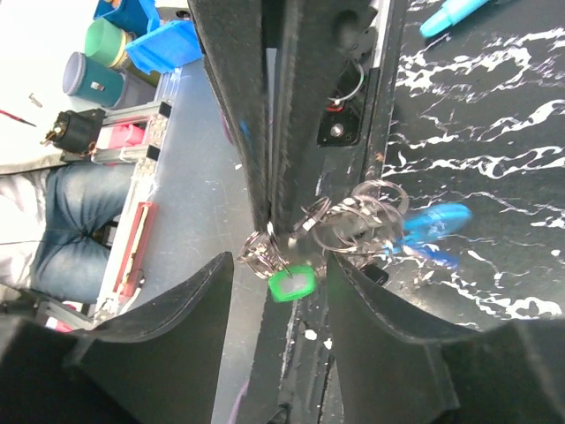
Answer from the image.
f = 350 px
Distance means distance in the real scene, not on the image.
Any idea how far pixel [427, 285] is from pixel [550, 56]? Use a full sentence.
Pixel [427, 285] and pixel [550, 56] sit about 11.9 in from each other.
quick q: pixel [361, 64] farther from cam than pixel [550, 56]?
yes
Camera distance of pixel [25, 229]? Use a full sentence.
Measured from the camera, pixel [25, 229] is 35.7 in away.
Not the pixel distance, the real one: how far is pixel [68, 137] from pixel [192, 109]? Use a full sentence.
The estimated distance from pixel [192, 109] to pixel [68, 137] is 15.6 in.
